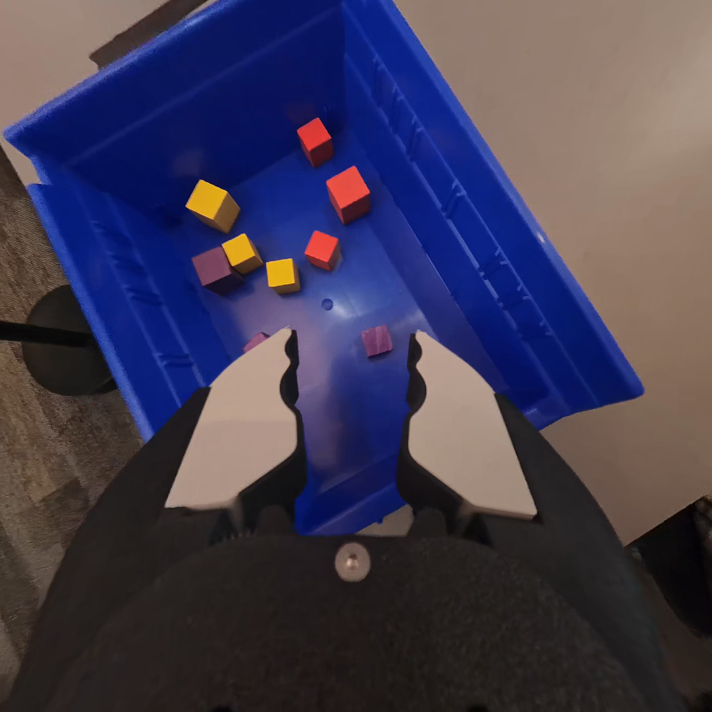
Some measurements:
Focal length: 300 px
Is the spot at pixel 144,201 at less than 50 cm from the camera? (yes/no) Yes.
What depth would a depth sensor at the camera report for the spot at pixel 684,176? (Unit: centimetres) Digits only. 24.0
Does the spot at pixel 267,426 lie farther from the camera than the spot at pixel 358,406? (yes/no) No.
